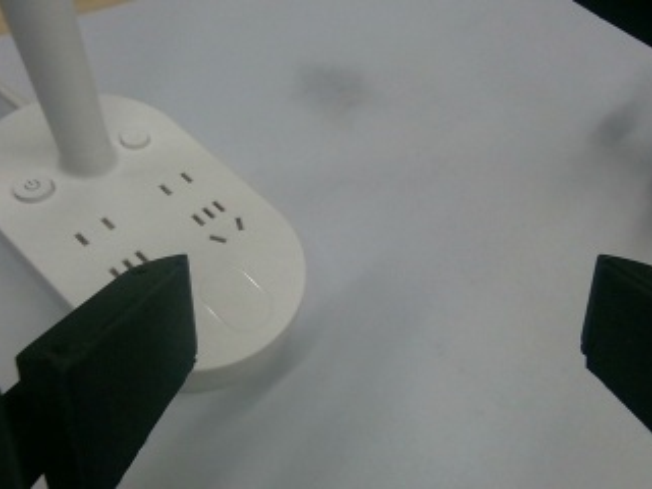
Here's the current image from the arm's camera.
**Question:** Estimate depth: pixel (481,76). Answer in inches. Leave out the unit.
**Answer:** 15.3

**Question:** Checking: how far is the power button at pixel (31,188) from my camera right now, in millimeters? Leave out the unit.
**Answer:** 205

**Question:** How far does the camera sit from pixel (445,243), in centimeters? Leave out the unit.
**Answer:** 28.0

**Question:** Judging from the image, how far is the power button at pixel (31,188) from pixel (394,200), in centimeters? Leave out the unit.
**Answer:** 19.8

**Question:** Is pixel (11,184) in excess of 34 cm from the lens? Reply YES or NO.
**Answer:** NO

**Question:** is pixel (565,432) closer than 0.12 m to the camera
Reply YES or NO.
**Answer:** NO

